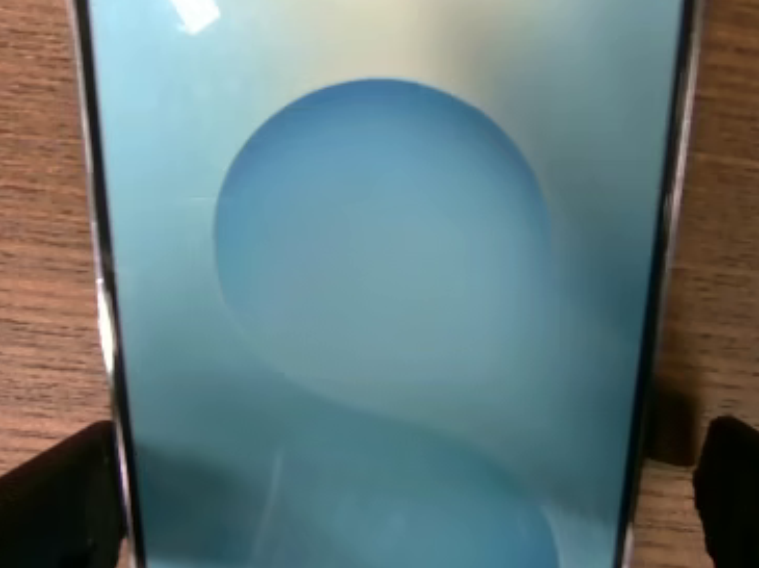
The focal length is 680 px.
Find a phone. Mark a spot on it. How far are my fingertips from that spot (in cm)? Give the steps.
Where the fingertips would meet: pixel (412, 454), depth ≈ 9.5 cm
Phone: pixel (387, 23), depth ≈ 7.5 cm
Ahead = object depth - fingertip depth = 7.5 - 9.5 = -2.0 cm
Right of the fingertips ≈ -0.3 cm
Down from the fingertips ≈ -5.5 cm
Distance = √(ahead² + right² + down²) = √((-2.0)² + (-0.3)² + (-5.5)²) = 5.9 cm
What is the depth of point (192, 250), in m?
0.080
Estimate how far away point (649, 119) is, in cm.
8.0
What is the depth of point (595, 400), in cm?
8.9
